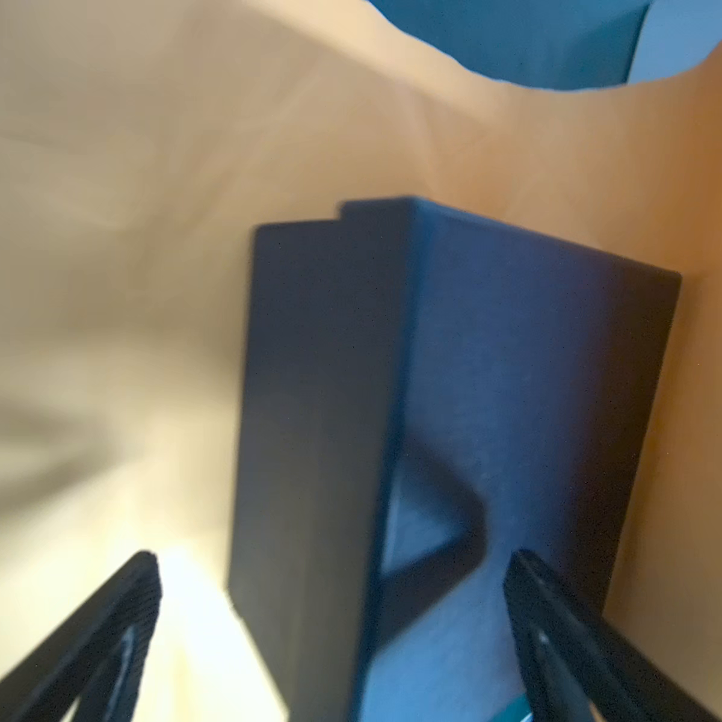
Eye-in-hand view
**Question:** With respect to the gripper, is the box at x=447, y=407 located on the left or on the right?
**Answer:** Confirmed: right.

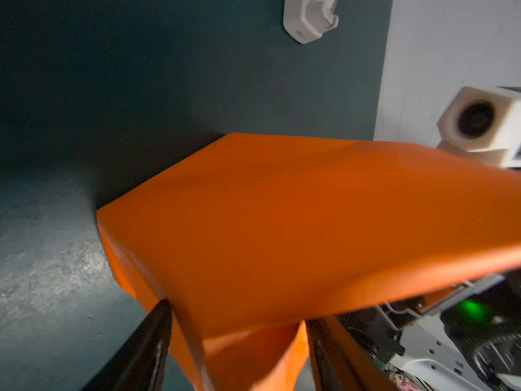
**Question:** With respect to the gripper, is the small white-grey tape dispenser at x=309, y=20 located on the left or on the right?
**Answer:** Confirmed: right.

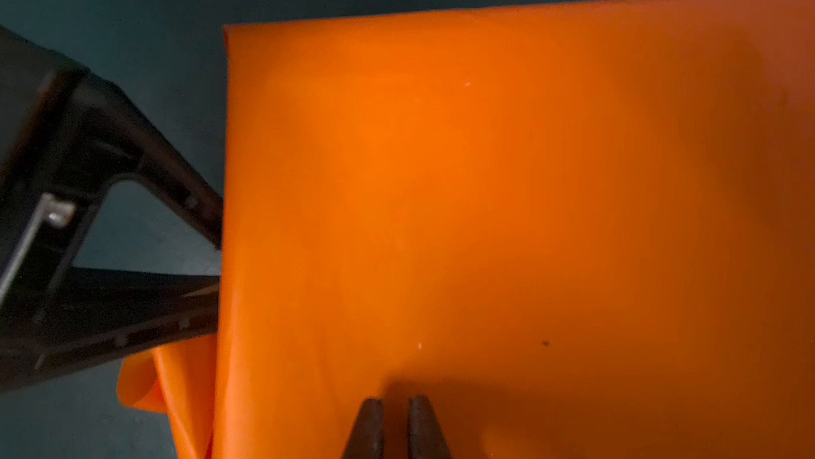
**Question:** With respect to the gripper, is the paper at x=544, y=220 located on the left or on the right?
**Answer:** Confirmed: right.

